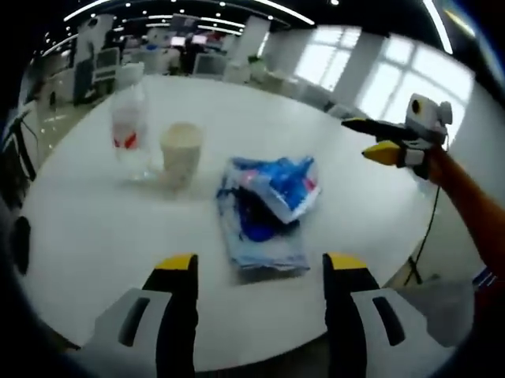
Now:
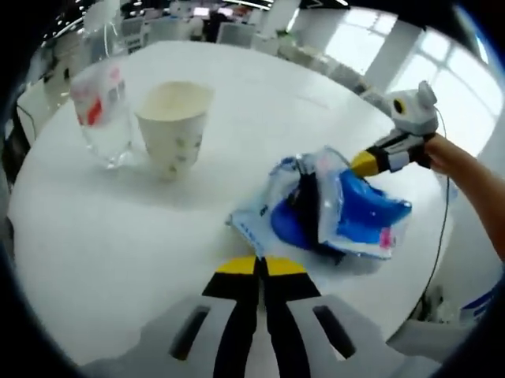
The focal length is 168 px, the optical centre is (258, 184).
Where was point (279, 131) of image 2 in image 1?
[251, 153]
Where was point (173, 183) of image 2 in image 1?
[182, 188]
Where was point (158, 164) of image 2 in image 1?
[174, 175]
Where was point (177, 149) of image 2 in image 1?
[189, 164]
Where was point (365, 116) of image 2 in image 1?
[329, 131]
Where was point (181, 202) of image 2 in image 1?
[190, 199]
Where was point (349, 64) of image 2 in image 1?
[318, 82]
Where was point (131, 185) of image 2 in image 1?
[153, 190]
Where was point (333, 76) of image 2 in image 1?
[303, 97]
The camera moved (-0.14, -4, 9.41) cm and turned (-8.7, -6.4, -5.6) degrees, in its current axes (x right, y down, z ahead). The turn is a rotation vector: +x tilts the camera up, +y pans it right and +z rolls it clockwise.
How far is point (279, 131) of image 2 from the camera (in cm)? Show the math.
In image 1: (251, 153)
Lens distortion: small
With the camera's turn undone = (251, 153) rotated by (8.7, 6.4, 5.6) degrees = (274, 126)
Shift in x = 274 - 279 = -5 px, too small to triangulate
Estimated depth ~ 26.5 cm
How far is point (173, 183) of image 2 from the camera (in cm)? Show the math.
In image 1: (182, 188)
Lens distortion: too large to triangulate
Estimated depth ~ 15.5 cm
